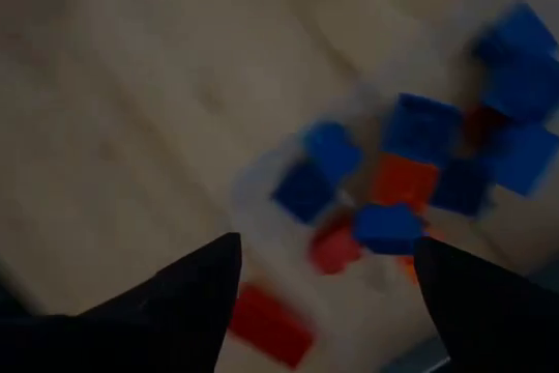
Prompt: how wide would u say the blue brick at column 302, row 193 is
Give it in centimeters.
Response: That'd be about 3.4 cm.

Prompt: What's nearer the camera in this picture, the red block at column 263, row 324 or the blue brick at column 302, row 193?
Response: The blue brick, it seems.

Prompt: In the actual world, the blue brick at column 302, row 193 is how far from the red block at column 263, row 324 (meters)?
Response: My estimate is 0.106 m.

